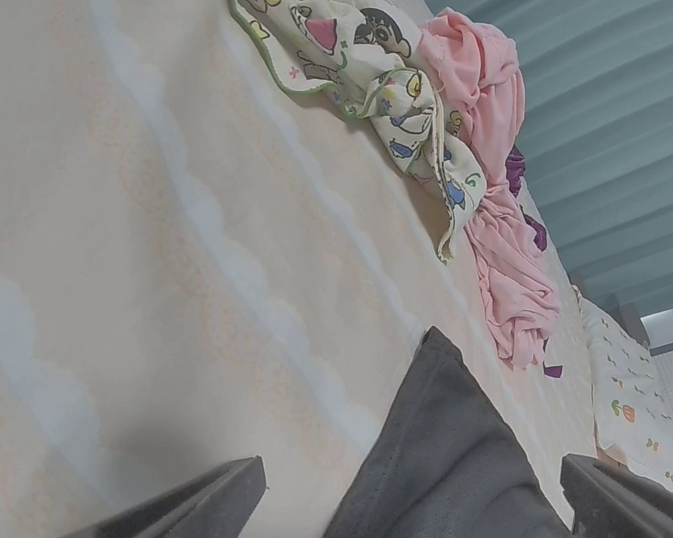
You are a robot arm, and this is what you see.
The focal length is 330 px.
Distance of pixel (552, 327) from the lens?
Somewhere near 27.8 centimetres.
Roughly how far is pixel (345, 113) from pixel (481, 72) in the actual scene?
I'd say 11.0 centimetres.
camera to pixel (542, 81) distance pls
108.6 centimetres from the camera.
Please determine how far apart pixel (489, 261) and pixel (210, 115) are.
That's roughly 28.5 centimetres.
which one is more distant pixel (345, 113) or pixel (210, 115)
I'd go with pixel (345, 113).
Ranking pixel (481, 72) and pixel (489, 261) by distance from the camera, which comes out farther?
It would be pixel (489, 261).
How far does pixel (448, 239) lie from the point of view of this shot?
Pixel (448, 239) sits about 24.3 centimetres away.
